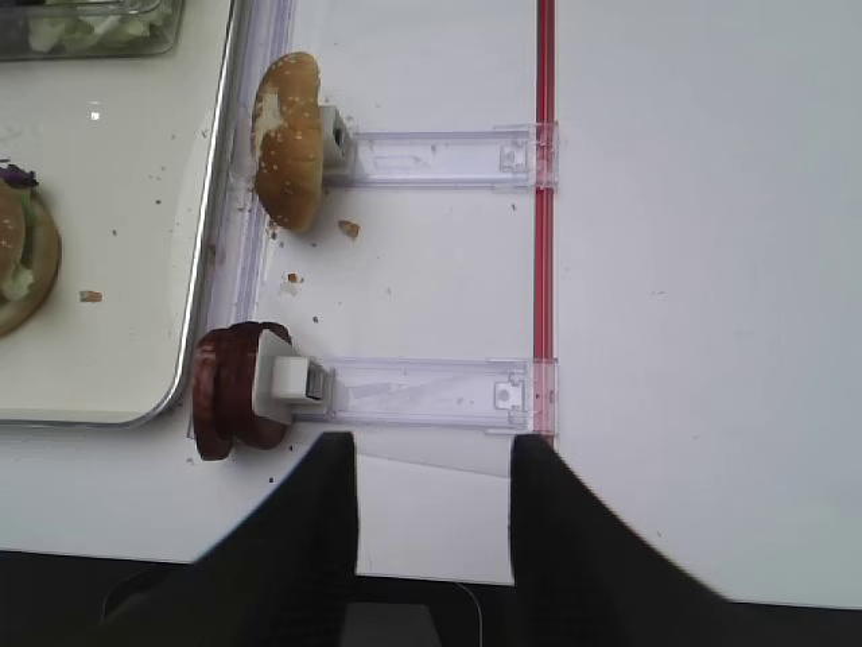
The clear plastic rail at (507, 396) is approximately 0.033 m in width.
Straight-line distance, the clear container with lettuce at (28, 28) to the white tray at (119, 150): 0.094 m.
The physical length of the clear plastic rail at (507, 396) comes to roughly 0.116 m.
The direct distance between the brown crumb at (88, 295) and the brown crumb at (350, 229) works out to 0.152 m.
